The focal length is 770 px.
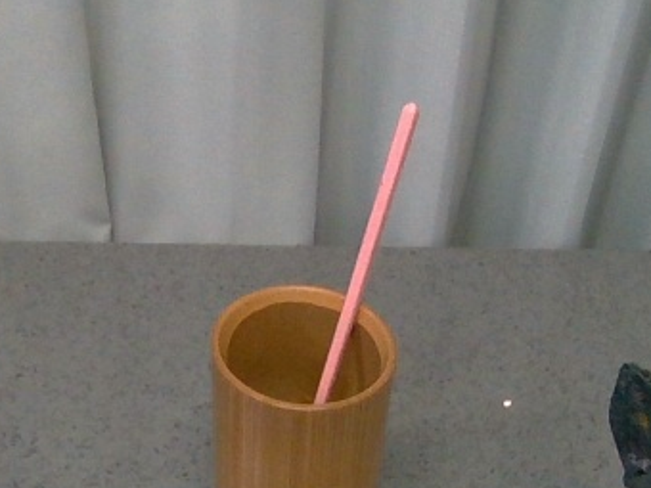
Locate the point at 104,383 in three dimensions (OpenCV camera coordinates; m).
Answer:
(-0.144, 0.091, 0.487)

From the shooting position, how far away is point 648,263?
25.94 inches

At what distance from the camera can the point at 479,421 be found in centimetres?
49.1

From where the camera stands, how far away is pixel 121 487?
42.2 centimetres

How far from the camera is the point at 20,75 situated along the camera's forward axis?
0.524 m

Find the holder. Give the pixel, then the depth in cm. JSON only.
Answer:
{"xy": [301, 458], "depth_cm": 32.7}

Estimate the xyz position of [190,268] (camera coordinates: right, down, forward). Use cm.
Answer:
(-10.7, 2.0, 59.8)

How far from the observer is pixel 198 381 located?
49.7 centimetres

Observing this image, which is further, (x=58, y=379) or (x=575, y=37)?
(x=575, y=37)

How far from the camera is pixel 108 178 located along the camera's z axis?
0.616m

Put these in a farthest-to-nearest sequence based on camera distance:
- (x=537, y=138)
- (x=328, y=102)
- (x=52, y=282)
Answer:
(x=537, y=138) → (x=328, y=102) → (x=52, y=282)

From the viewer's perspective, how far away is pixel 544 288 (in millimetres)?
619

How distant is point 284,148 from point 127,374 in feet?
0.698

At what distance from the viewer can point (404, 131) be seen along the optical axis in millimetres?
344

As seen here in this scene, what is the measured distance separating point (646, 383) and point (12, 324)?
0.503 m

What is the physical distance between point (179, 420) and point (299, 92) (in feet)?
0.844

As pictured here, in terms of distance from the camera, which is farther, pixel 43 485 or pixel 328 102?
pixel 328 102

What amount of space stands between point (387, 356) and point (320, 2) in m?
0.309
